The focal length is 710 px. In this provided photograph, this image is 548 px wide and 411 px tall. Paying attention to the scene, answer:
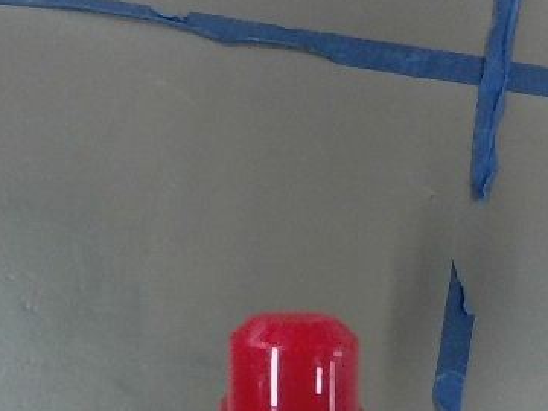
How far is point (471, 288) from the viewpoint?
241 mm

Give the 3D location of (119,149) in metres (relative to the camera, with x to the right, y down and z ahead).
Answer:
(-0.052, -0.019, 0.239)

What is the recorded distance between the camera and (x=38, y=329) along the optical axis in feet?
0.775

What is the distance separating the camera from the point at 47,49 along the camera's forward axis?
0.239 metres

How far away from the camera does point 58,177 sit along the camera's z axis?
9.36 inches

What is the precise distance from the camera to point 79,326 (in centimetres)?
23.7

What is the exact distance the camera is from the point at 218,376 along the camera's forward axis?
0.780 feet

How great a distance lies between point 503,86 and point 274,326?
142mm

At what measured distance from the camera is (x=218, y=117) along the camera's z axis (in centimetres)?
24.0

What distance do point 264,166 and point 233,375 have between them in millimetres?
108

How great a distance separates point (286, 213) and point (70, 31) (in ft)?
0.315

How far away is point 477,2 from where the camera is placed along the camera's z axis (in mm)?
244

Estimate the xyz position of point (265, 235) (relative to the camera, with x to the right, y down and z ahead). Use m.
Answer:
(-0.003, 0.010, 0.240)

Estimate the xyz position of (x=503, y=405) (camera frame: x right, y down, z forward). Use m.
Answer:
(0.077, 0.068, 0.241)

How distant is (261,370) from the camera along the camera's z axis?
0.136 meters

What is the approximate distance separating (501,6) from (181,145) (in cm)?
11.7

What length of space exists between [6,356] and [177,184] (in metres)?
0.083

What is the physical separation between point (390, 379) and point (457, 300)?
0.035 meters
